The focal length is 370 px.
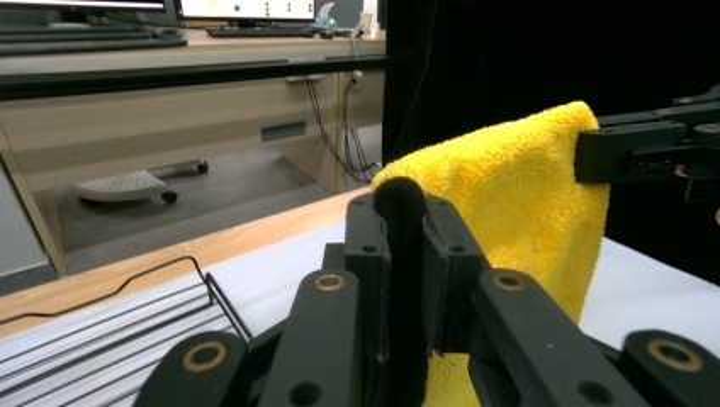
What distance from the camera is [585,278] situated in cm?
17.4

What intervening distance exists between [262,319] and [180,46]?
1.207 meters

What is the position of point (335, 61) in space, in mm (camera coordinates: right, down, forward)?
(-89, -501, 1296)

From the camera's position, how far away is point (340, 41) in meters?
1.587

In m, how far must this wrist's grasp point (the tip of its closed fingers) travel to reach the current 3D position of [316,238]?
0.403

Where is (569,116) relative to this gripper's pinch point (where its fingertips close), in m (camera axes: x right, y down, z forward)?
(0.081, -0.046, 0.046)

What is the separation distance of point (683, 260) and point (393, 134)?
3.492 feet

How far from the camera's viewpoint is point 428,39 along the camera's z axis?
4.594ft

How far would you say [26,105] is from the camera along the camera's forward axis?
41.93 inches

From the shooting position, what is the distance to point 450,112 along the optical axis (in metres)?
1.619

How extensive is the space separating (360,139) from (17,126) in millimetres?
1272

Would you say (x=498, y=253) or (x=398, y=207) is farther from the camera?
(x=498, y=253)

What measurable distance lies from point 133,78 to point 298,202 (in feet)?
3.271

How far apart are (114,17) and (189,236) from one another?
915 millimetres

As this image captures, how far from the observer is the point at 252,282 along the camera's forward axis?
1.392 ft

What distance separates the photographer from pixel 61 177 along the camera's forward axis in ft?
3.901

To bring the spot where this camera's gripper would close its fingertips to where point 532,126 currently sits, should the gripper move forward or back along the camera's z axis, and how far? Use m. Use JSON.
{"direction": "forward", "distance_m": 0.041}

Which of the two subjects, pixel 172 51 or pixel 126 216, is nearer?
pixel 172 51

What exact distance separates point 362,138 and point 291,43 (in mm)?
576

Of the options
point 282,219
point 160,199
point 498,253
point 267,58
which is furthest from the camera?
point 160,199

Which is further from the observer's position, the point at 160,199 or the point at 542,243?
the point at 160,199

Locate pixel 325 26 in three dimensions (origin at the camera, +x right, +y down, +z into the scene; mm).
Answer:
(-171, -857, 1770)

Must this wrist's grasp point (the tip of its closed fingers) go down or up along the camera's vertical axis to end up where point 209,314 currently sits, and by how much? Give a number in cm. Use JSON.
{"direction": "down", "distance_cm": 10.7}

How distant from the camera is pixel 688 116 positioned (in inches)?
6.87

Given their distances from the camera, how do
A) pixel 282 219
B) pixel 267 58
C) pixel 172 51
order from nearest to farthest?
pixel 282 219, pixel 172 51, pixel 267 58

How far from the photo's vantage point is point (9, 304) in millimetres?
397

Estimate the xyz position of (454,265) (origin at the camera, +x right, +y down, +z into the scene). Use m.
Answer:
(0.017, 0.011, 0.066)
